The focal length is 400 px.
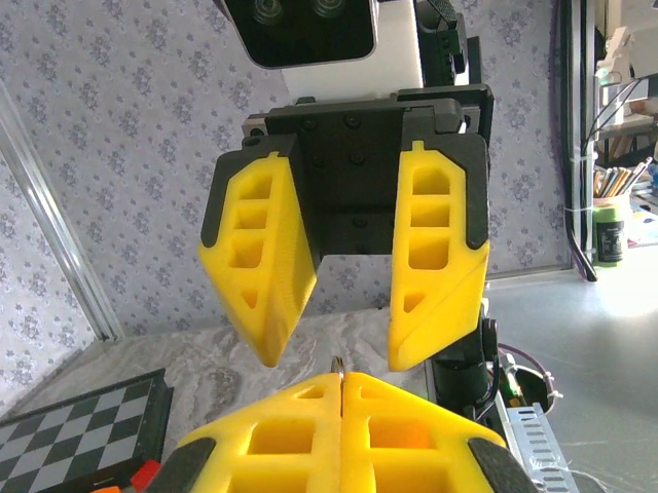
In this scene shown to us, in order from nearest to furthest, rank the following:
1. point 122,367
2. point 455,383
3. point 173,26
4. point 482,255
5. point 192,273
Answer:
point 482,255 → point 455,383 → point 173,26 → point 122,367 → point 192,273

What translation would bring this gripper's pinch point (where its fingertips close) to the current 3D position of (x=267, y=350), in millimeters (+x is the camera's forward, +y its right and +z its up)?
(17, -19, 7)

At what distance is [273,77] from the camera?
70.0cm

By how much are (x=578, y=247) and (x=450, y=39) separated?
59.2cm

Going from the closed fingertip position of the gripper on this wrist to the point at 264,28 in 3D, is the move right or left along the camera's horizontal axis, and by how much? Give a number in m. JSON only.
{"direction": "left", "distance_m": 0.022}

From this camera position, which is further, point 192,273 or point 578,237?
point 192,273

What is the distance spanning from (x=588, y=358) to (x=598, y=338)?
0.159ft

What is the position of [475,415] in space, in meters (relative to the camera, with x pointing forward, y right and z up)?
(0.464, 0.164, -0.195)

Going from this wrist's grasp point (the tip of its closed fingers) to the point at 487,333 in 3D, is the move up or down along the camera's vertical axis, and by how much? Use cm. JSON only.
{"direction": "down", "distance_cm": 5.8}

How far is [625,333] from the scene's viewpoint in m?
0.550

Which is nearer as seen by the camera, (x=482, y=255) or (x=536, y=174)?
(x=482, y=255)

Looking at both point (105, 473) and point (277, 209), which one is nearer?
point (277, 209)

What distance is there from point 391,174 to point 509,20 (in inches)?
24.32

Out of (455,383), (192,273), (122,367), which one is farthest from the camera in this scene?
(192,273)

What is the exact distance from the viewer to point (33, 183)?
81.5 centimetres

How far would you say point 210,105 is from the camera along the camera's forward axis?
0.734m

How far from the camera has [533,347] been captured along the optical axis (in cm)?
56.7

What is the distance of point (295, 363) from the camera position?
655mm

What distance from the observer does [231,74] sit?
0.708 meters

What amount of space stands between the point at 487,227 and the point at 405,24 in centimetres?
7.3

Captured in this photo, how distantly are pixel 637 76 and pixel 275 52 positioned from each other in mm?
707

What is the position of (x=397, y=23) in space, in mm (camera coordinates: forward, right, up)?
(129, 20, 72)

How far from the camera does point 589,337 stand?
55.9cm

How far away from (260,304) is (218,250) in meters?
0.023

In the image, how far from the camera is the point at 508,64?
0.642 metres

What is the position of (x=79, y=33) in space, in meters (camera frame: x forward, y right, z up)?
(0.717, -0.457, 0.385)

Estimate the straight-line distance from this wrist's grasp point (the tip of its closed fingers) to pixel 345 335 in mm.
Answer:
616
